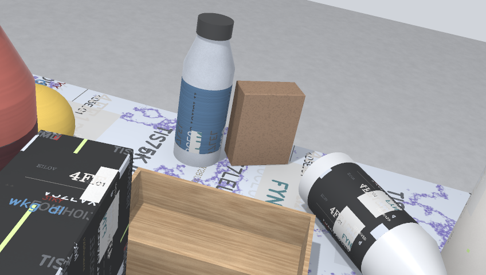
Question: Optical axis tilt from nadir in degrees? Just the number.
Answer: 59

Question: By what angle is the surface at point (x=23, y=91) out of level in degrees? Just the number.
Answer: 65

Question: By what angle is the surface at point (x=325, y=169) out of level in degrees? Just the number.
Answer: 37

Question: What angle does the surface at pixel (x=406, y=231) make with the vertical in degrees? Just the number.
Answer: 79

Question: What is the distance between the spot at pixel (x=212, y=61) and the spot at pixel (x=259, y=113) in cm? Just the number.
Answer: 6.8

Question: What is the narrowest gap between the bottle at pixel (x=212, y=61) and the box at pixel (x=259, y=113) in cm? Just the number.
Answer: 0.6

